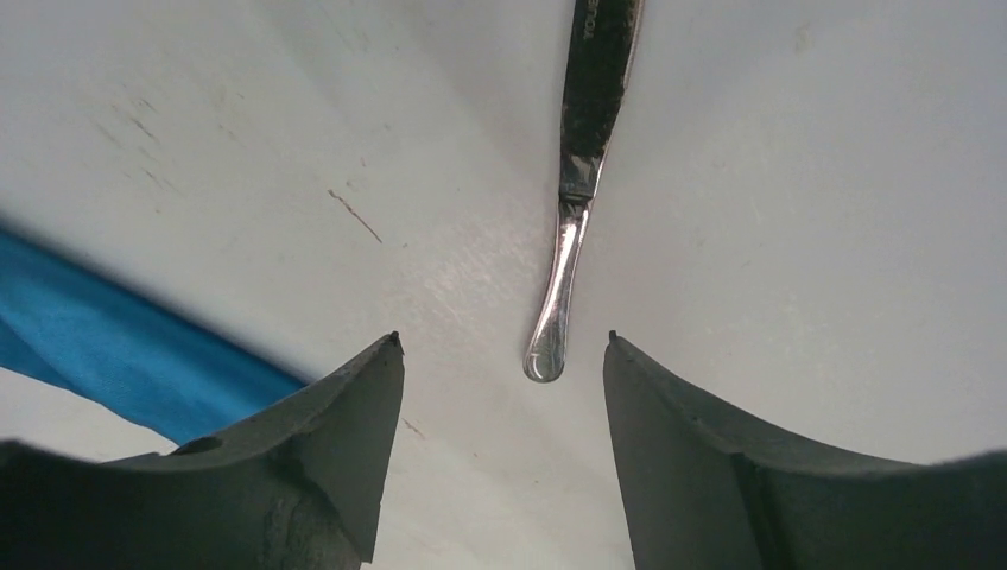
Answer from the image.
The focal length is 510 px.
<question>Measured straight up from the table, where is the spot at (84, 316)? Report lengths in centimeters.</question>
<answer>1.8 centimetres.</answer>
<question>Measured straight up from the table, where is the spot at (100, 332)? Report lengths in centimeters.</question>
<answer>1.9 centimetres.</answer>
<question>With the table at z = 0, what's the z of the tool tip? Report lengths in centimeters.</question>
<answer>4.3 centimetres.</answer>
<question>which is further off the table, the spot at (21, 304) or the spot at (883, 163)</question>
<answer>The spot at (21, 304).</answer>
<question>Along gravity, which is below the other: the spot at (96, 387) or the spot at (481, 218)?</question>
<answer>The spot at (481, 218).</answer>
